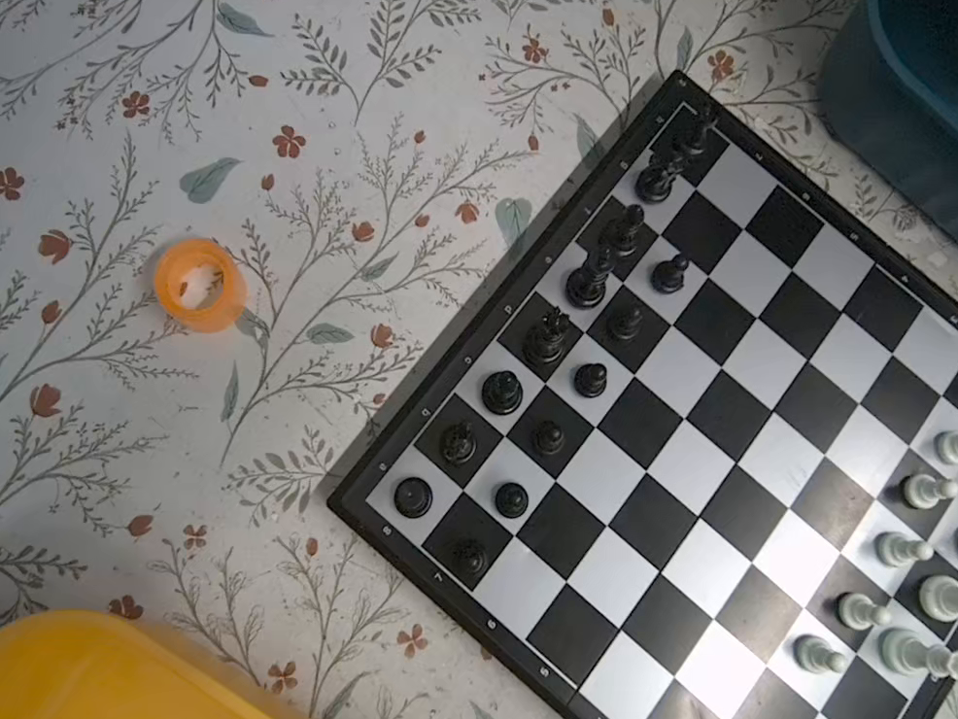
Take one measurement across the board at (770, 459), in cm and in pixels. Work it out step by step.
True span ~ 27.7 cm
Opposite edges: (559, 711), (922, 278)
Span in the image = sqrt((922 - 559)**2 + (711 - 278)**2) = 565 px
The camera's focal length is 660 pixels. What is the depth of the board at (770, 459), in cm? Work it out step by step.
Distance from the camera = focal length * true span / span in the image = 660 * 27.7 / 565 = 32.4 cm
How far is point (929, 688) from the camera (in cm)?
31.3
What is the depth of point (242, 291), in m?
0.326
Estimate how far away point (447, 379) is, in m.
0.318
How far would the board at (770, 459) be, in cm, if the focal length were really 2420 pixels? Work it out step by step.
Distance from the camera = focal length * true span / span in the image = 2420 * 27.7 / 565 = 118.6 cm
